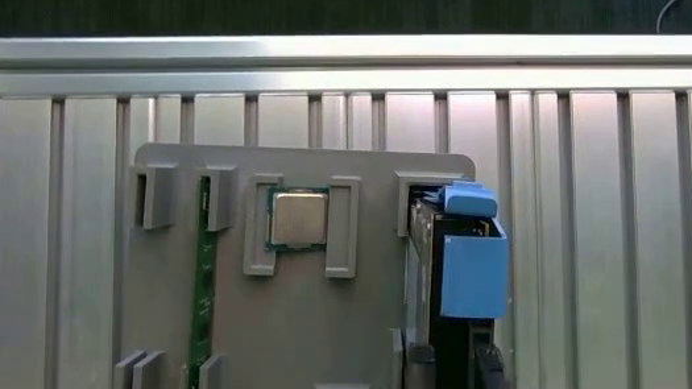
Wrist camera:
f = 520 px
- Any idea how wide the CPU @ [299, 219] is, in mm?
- 31 millimetres.
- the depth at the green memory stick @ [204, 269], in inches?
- 11.5 inches.
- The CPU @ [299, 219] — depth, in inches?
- 11.9 inches.
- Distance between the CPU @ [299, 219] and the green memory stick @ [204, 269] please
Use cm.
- 5.9 centimetres.
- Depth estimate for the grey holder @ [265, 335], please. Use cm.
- 30.7 centimetres.
